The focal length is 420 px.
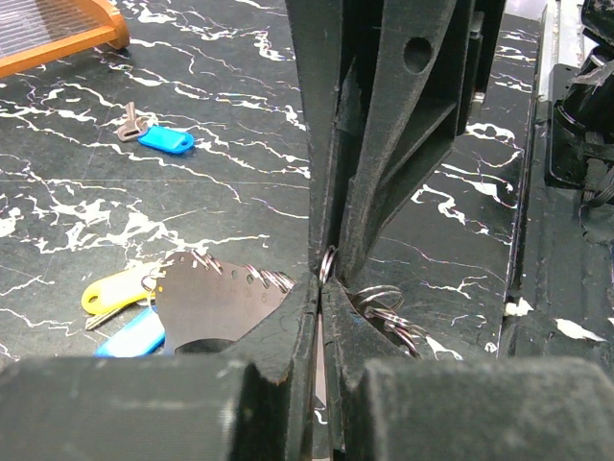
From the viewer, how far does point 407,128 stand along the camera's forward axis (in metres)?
0.148

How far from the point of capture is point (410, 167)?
0.542 ft

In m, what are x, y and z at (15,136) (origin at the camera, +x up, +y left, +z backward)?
(0.073, 0.227, -0.333)

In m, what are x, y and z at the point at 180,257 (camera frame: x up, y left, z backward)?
(-0.014, 0.062, -0.207)

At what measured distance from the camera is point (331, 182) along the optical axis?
13.9 cm

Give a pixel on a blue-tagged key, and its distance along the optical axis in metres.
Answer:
[165, 140], 0.329 metres

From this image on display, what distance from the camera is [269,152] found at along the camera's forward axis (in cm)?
33.3

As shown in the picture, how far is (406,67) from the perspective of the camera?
11.9 cm

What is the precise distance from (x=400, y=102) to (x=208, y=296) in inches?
5.04

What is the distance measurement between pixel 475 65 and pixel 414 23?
1.73 inches

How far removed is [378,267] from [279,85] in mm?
218

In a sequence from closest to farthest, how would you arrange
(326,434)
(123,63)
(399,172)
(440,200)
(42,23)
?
(399,172)
(326,434)
(440,200)
(123,63)
(42,23)

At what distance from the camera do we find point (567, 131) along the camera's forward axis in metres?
0.360

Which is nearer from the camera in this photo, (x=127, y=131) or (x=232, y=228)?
(x=232, y=228)

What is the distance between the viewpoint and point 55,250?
0.872 feet

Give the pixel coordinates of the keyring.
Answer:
[326,261]

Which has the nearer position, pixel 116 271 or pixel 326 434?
pixel 326 434

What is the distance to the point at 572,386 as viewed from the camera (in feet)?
0.101

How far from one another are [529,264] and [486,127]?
15.0cm
